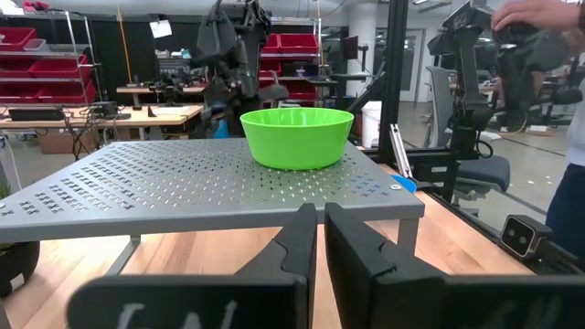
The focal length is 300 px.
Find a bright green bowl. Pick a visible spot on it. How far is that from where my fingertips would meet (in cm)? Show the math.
Where the fingertips would meet: at (322, 219), depth: about 11.0 cm
Bright green bowl: at (295, 135), depth: about 26.5 cm
Forward = object depth - fingertip depth = 26.5 - 11.0 = 15.5 cm
Right of the fingertips: about -0.9 cm
Down from the fingertips: about -4.8 cm
Total distance = sqrt(forward^2 + right^2 + down^2) = sqrt(15.5^2 + (-0.9)^2 + (-4.8)^2) = 16.3 cm
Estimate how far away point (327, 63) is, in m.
3.946
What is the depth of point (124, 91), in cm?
355.0
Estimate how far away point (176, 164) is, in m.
0.306
